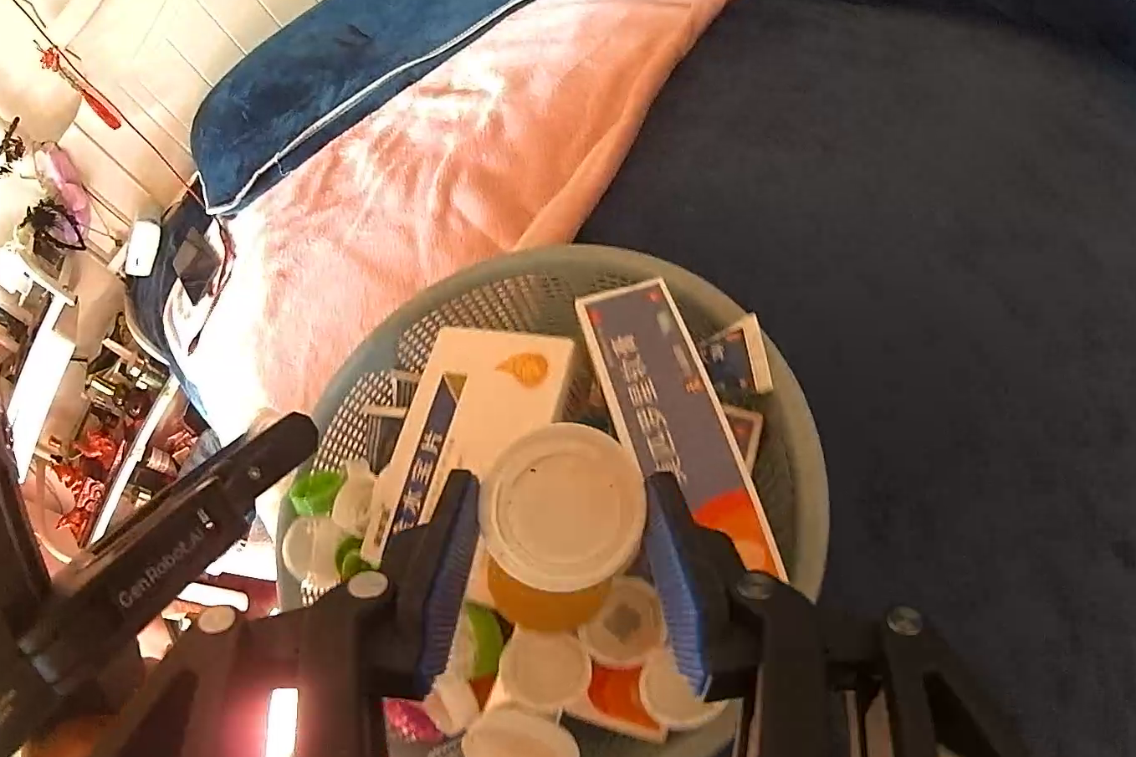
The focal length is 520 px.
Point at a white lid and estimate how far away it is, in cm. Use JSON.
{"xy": [563, 494], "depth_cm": 11.4}
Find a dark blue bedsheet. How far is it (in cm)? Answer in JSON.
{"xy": [977, 233], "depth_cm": 21.7}
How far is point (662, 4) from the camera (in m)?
0.43
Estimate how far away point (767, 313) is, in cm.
23.9
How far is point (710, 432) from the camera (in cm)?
15.0
